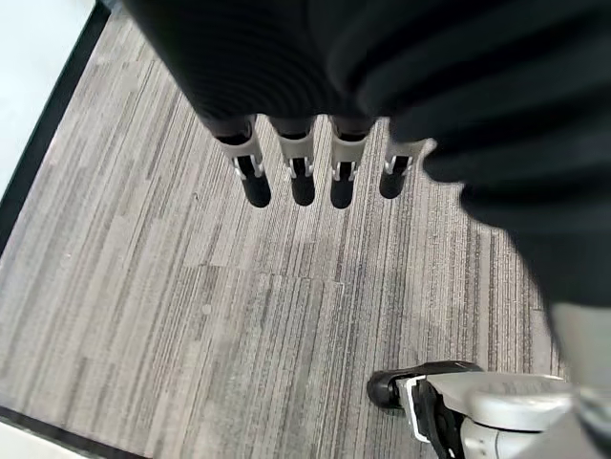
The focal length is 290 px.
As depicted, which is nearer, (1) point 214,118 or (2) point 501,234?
(1) point 214,118

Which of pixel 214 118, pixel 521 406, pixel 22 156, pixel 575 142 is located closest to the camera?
pixel 575 142

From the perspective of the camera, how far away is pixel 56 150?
0.753 meters

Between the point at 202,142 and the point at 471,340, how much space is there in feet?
2.257

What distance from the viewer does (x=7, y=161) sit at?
750mm

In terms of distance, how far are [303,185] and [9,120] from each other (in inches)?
39.91

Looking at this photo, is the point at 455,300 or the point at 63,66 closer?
the point at 455,300

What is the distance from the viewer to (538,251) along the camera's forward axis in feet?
0.209

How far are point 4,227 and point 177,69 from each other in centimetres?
100.3

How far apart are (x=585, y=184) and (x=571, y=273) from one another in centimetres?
2.0

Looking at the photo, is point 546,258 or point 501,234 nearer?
point 546,258

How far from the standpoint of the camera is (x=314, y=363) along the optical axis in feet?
1.681

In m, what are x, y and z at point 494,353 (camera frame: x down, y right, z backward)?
(0.184, 0.290, -0.463)

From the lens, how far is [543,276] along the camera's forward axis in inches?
2.63

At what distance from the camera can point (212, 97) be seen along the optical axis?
0.078 m

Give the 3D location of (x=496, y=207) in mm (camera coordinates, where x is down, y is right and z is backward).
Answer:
(-7, 42, -66)

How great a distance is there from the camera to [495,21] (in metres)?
0.043

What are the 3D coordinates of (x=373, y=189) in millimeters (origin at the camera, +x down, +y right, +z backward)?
(-97, 121, -577)

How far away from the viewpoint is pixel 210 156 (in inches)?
26.36

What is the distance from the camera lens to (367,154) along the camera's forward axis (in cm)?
59.8

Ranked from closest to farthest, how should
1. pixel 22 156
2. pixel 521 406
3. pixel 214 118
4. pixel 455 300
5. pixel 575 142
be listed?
pixel 575 142, pixel 214 118, pixel 521 406, pixel 455 300, pixel 22 156

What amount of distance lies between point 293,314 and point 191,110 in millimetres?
559

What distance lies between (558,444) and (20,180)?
109.6 cm
